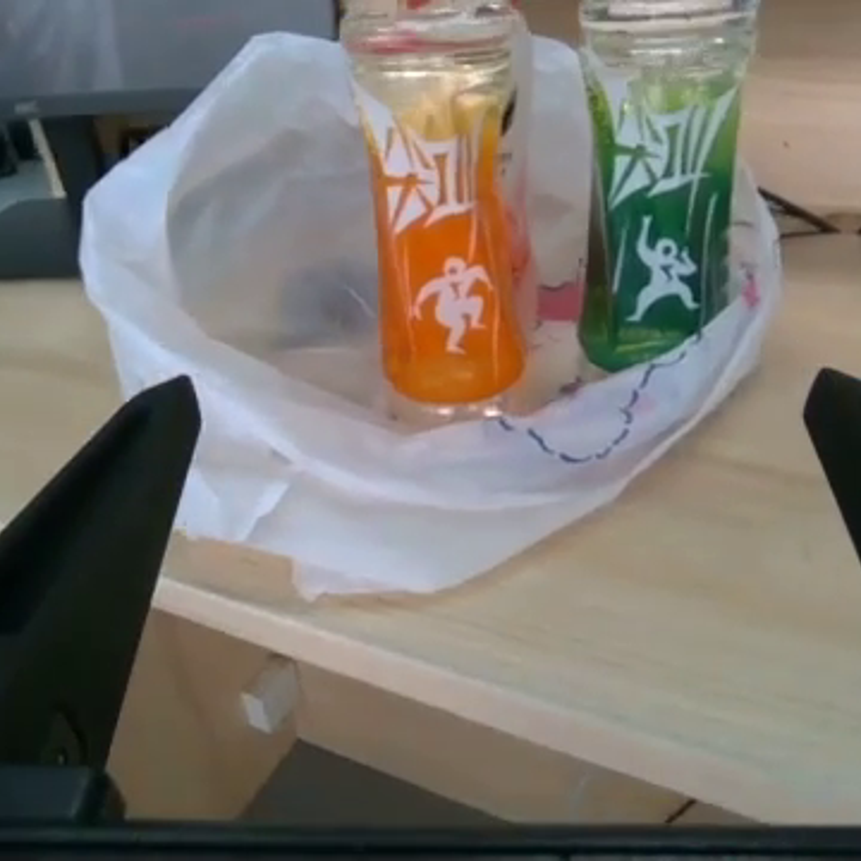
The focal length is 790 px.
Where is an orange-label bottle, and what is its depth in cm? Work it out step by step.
Pixel: (450, 331)
Edges: (430, 102), (456, 405)
Size in the image = sqrt((456 - 430)**2 + (405 - 102)**2) = 304 px
Physical size ~ 12.4 cm
Distance from the camera = focal length * physical size / size in the image = 790 * 12.4 / 304 = 32.2 cm
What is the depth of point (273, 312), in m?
0.433
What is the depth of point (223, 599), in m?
0.292
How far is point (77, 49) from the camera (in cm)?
58.0
